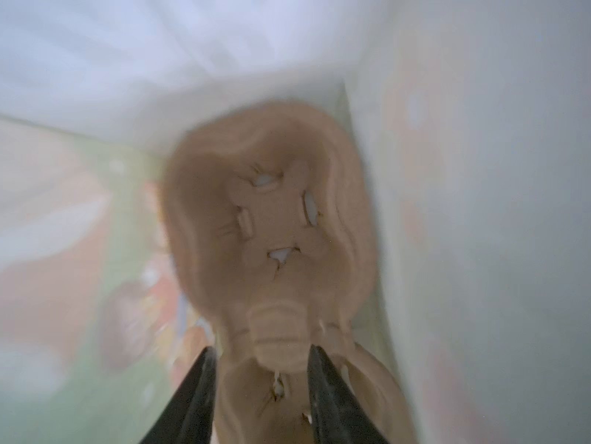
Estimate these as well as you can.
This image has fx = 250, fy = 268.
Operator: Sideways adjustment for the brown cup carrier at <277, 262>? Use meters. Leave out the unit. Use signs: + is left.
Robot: -0.012
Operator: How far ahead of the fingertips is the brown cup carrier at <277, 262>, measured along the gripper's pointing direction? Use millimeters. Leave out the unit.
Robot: 69
